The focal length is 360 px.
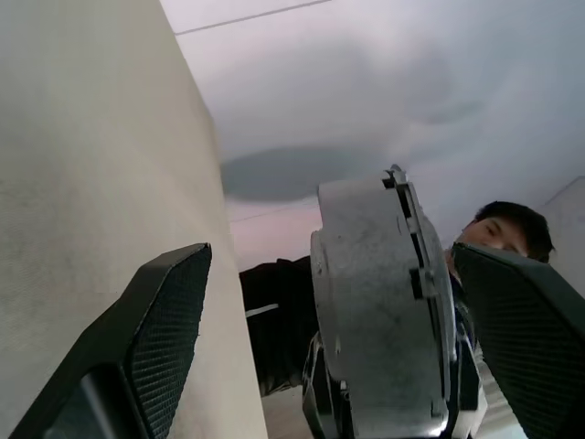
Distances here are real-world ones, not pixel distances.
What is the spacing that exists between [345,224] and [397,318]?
1.20 inches

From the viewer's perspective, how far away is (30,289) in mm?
154

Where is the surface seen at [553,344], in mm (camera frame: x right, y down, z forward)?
(47, 22, 64)

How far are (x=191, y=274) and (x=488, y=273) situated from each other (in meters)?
0.073

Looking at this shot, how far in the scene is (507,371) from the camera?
0.262ft

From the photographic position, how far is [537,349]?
6.9cm

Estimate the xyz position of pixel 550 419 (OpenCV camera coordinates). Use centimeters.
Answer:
(4.8, 3.7, 6.7)

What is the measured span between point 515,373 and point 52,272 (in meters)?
0.186

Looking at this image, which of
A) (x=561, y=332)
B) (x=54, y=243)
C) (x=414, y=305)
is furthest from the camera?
(x=54, y=243)

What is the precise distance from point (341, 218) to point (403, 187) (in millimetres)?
22

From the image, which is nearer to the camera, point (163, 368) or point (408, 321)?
point (163, 368)

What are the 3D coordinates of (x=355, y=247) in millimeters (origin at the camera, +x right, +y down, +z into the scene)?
(18, 7, 104)

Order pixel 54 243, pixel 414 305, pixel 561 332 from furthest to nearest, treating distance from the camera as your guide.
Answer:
1. pixel 54 243
2. pixel 414 305
3. pixel 561 332

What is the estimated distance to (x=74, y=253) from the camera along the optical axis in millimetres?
189

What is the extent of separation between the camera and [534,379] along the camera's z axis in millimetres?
70

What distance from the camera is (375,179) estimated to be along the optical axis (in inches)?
4.71

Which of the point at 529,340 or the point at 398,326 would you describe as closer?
the point at 529,340

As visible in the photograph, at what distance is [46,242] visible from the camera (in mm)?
169

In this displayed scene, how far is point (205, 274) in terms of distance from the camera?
102mm

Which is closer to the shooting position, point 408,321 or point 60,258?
point 408,321

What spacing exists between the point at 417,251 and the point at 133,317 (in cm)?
7.4

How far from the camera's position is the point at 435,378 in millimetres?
100

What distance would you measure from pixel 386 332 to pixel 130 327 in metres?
0.067
